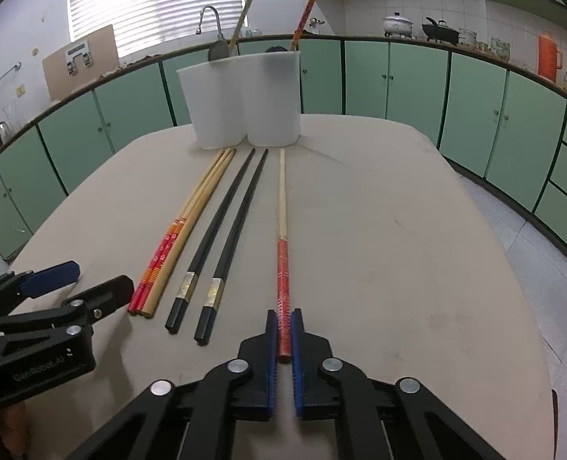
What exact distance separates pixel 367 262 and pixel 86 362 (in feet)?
0.519

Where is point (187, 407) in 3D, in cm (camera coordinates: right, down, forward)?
(-2.9, 5.1, 5.6)

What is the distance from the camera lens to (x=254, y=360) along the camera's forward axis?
3.14 inches

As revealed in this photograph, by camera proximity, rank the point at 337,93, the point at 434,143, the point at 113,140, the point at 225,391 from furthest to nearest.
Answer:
the point at 337,93 > the point at 434,143 > the point at 113,140 > the point at 225,391

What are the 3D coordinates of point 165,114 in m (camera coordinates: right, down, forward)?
(-0.730, -0.738, 1.320)

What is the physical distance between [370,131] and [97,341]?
1.290 ft

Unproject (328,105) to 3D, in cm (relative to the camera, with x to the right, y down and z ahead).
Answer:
(36.4, -103.8, 187.0)

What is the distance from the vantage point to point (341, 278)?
14.1 cm

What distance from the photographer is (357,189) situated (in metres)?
0.212

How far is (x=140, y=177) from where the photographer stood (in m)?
0.290

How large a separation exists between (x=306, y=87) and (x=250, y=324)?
195.0 cm

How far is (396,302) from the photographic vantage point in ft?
0.406

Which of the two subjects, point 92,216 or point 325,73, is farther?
point 325,73

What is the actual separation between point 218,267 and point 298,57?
9.73 inches

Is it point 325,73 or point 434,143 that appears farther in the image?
point 325,73

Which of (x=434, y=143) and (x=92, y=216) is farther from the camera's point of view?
(x=434, y=143)

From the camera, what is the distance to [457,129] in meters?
1.132

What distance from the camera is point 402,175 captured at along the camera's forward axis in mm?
228

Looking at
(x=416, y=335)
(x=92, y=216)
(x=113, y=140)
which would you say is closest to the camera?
(x=416, y=335)

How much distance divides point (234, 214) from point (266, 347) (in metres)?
0.129

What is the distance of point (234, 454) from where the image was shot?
7.2 centimetres

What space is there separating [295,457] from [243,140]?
0.349m

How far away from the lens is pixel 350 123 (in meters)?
0.365
